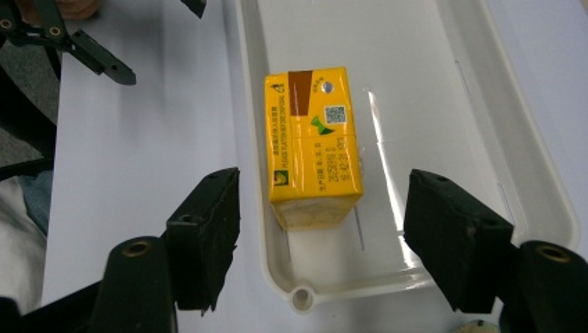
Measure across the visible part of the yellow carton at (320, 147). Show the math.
Actual size ≈ 3.9 cm
Endpoints: (266, 152), (355, 145)
Apparent size = √((355 - 266)² + (152 - 145)²) = 89 px
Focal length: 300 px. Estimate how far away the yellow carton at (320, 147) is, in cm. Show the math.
Distance = focal length × actual size / apparent size = 300 × 3.9 / 89 = 13.1 cm
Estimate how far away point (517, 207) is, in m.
0.232
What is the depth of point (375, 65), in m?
0.275
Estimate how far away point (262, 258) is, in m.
0.188
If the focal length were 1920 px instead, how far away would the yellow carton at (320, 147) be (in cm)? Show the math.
Distance = focal length × actual size / apparent size = 1920 × 3.9 / 89 = 84.1 cm
